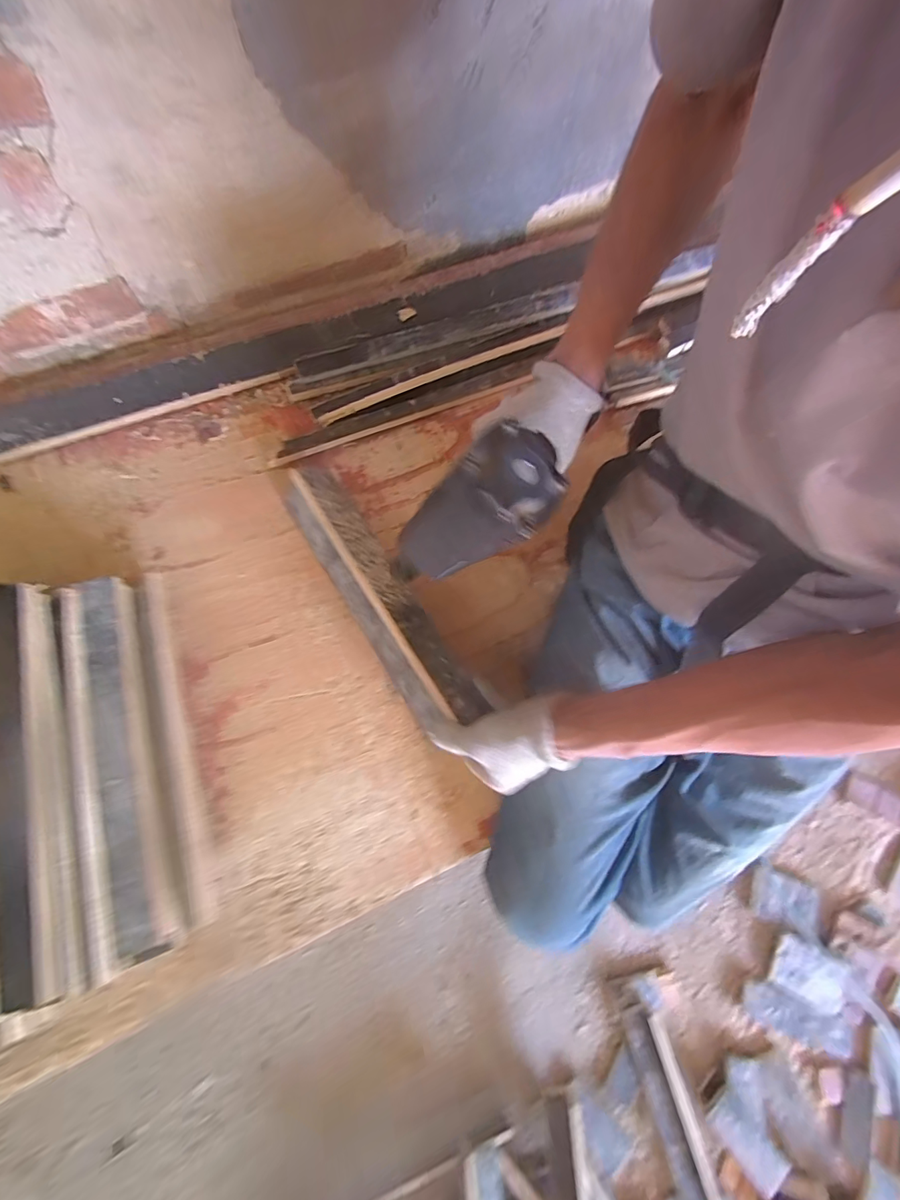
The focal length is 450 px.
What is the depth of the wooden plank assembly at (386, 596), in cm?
52.7
